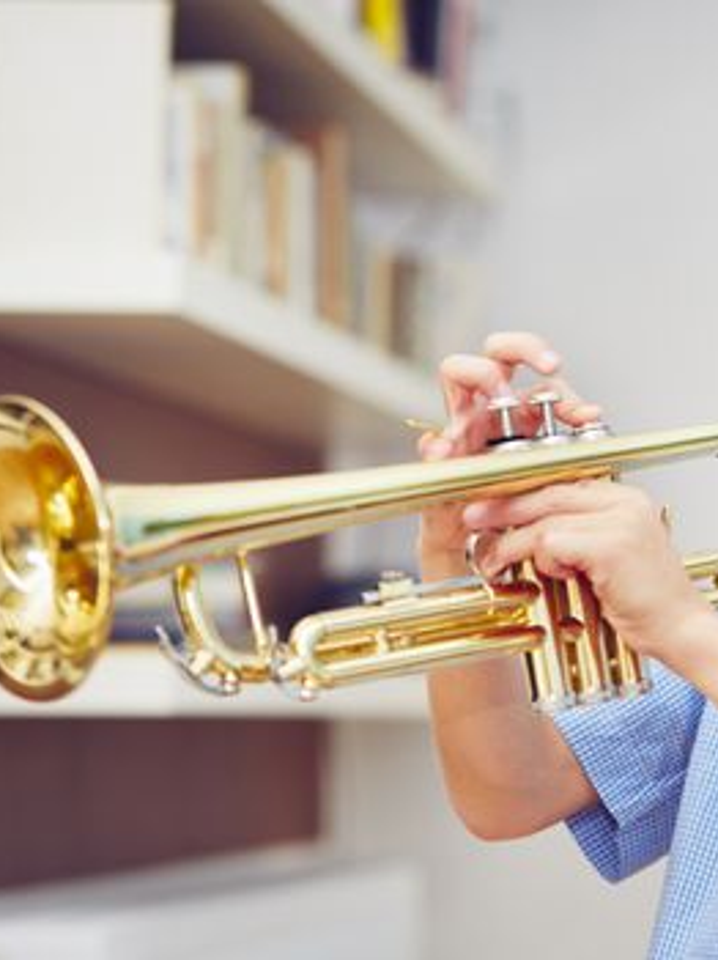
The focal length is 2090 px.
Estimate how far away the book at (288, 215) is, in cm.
248.6
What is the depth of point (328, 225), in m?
2.660
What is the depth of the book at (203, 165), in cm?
219.1
